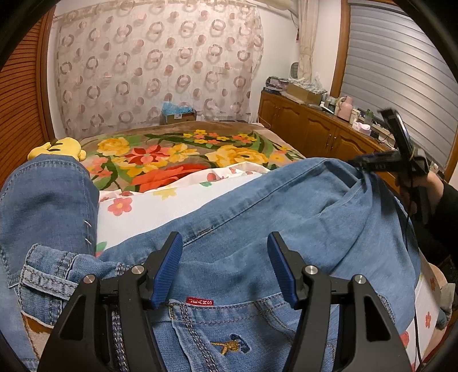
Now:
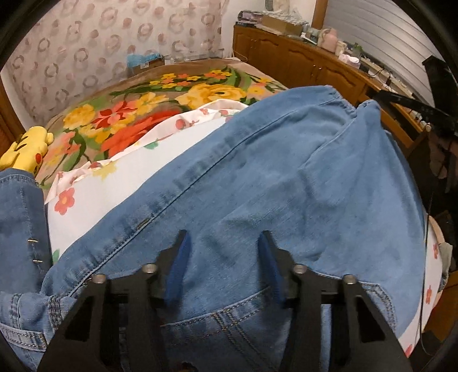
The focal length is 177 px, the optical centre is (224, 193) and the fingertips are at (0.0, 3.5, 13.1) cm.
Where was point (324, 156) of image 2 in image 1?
[338, 208]
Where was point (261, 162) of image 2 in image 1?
[288, 207]
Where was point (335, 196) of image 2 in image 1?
[346, 234]
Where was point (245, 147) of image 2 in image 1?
[278, 194]
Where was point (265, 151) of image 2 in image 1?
[291, 199]
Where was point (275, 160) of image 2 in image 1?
[298, 207]
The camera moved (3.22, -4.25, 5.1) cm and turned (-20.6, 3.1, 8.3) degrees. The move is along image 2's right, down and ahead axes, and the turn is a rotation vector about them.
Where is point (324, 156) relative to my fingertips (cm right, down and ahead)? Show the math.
In image 1: (338, 208)
Lens distortion: too large to triangulate
Estimated depth ≈ 16.1 cm
Right of the camera ≈ 10.5 cm
Down from the camera ≈ -3.8 cm
Offset = (right, down, depth) - fingertips = (10.5, -3.8, 16.1) - (0.0, 3.5, 13.1) = (10.5, -7.3, 3.0) cm
Between the fingers? no
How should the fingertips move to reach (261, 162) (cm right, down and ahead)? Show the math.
In image 1: (288, 207)
Lens distortion: small
With the camera's turn undone = (288, 207) rotated by (20.6, -3.1, -8.3) degrees = (277, 133)
Disparity in y = 133 - 162 = -29 px
Pixels from centre = 133 - 193 = -60 px
Depth = (focal length × move down - pixels from centre × move ahead) / disparity = (177 × (-4.25) - (-60) × 5.1) / (-29) = (-752.25 - (-306)) / (-29) = -446.25 / (-29) = 15.4 cm
Right of the camera = (x - centre x) × depth / focal length = (261 - 224) × 15.4 / 177 = 3.2 cm
Down from the camera = (y - centre y) × depth / focal length = (162 - 193) × 15.4 / 177 = -2.7 cm
Offset = (right, down, depth) - fingertips = (3.2, -2.7, 15.4) - (0.0, 3.5, 13.1) = (3.2, -6.2, 2.3) cm
Between the fingers? no
